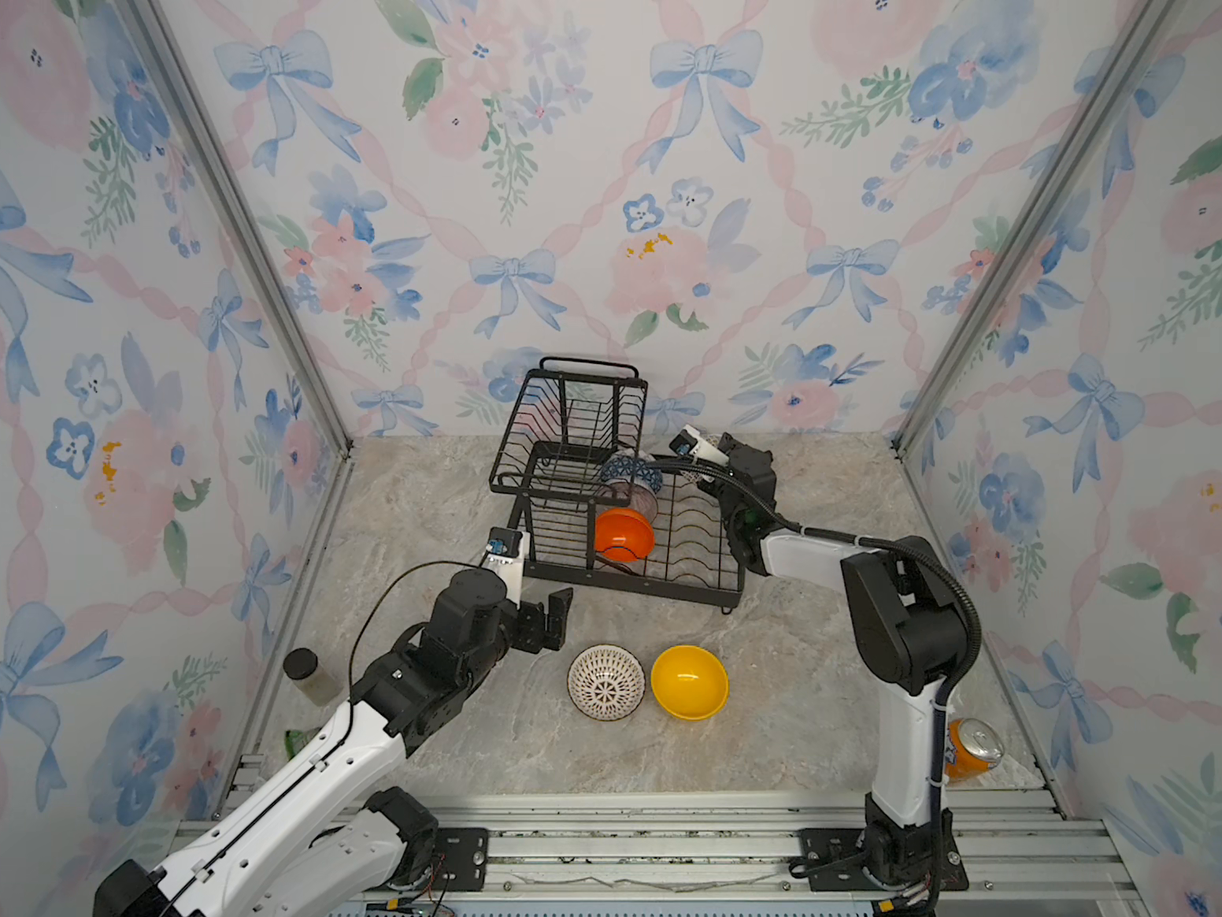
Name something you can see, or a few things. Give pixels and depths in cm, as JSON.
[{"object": "white lattice pattern bowl", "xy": [605, 677], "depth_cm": 89.7}, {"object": "blue triangle pattern bowl", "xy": [635, 465], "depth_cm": 111.2}, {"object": "small dark spice jar", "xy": [300, 662], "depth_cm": 81.6}, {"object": "yellow plastic bowl", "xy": [690, 683], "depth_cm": 86.9}]
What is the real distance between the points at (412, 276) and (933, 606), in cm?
89.5
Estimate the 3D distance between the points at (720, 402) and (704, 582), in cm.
40.5
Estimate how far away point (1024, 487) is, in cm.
93.2
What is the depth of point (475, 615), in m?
0.56
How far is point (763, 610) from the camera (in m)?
0.99
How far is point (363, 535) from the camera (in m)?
1.08
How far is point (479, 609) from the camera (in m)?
0.56
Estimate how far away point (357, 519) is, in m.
1.11
